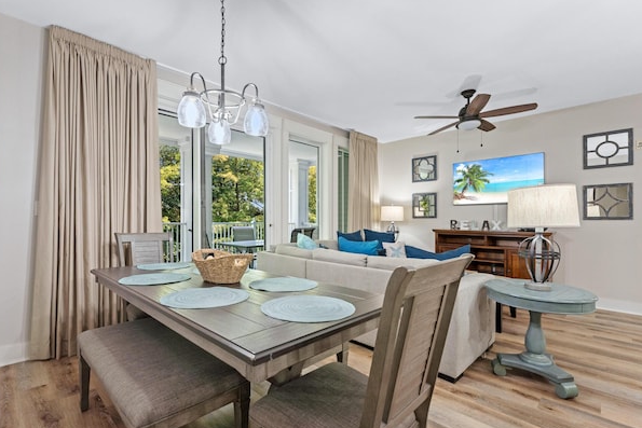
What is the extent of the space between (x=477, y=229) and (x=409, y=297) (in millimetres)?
4651

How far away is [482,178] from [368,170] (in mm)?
1849

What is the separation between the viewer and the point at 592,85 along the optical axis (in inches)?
142

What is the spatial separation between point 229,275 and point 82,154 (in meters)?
1.89

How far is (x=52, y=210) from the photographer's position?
2.43m

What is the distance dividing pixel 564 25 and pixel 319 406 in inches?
124

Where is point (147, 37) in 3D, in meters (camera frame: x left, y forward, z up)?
(1.45, 2.65, 1.47)

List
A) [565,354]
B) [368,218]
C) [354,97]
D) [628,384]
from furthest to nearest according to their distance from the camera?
[368,218], [354,97], [565,354], [628,384]

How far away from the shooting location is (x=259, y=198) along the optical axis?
4.54 metres

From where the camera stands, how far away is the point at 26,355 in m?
2.40

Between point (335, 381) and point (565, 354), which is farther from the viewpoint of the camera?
point (565, 354)

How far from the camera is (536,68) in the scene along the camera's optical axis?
3188 mm

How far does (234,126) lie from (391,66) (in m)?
2.10

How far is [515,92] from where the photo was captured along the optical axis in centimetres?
377

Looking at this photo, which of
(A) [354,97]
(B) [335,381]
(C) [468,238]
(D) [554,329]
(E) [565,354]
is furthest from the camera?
(C) [468,238]

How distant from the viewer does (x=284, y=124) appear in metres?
4.50

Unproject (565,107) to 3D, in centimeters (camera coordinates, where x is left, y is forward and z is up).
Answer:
(-319, 423, 139)

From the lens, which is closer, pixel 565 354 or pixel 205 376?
pixel 205 376

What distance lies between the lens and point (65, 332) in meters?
2.49

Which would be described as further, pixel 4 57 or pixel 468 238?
pixel 468 238

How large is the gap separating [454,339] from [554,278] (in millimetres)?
3190

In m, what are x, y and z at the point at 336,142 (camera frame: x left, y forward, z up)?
(-0.25, 5.36, 1.19)

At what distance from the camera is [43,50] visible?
2.51 meters
